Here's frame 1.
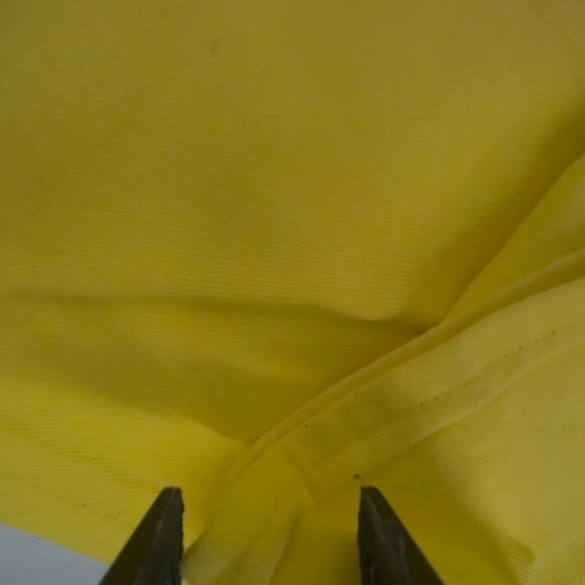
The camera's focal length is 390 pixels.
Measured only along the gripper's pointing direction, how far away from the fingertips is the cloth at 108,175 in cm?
3.1
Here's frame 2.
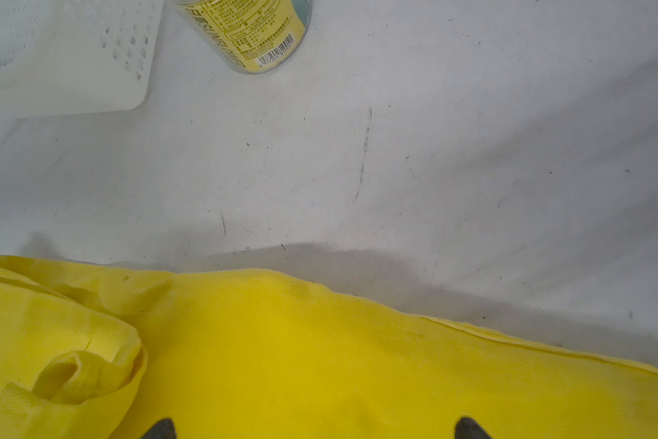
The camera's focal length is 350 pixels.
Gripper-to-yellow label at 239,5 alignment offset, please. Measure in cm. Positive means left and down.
4.2, -10.8
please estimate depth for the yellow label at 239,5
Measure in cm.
21.3
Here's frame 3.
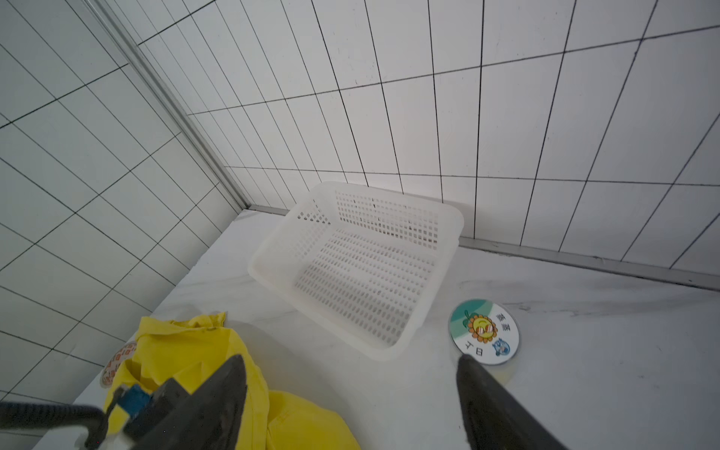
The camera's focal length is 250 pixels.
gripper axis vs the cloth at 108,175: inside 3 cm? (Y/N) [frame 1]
N
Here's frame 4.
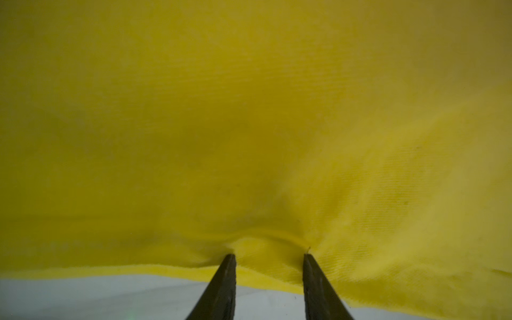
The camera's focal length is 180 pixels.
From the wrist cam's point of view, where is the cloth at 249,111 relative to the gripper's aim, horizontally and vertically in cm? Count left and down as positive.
0.3, -7.1
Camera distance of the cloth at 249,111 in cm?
7.4
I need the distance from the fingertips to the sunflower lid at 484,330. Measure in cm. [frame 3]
28.0
